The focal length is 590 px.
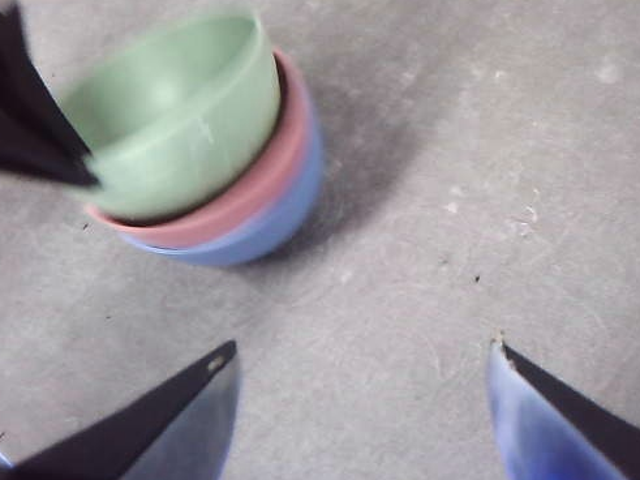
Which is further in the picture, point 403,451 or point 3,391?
point 3,391

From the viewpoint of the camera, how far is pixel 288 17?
51.4 cm

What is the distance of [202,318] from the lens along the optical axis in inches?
15.86

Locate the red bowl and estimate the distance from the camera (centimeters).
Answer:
[266, 178], 29.6 centimeters

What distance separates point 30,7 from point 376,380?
51.8cm

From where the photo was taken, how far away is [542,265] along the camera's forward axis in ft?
1.171

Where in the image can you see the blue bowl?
(279, 225)

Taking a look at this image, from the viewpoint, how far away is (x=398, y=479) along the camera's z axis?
326mm

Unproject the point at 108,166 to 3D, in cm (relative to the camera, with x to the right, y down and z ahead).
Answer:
(-9.4, -3.3, 27.2)

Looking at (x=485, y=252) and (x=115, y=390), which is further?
(x=115, y=390)

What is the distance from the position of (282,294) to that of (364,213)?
79 millimetres

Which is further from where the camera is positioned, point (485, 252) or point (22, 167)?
point (485, 252)

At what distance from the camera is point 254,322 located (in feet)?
1.284

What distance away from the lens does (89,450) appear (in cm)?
8.5

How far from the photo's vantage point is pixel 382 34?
0.479 m

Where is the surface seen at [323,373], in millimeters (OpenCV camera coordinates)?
(3, 83, 364)

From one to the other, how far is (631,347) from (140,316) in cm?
31.4

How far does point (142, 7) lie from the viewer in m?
0.567

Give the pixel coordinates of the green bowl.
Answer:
(179, 114)

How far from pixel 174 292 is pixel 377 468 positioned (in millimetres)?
184
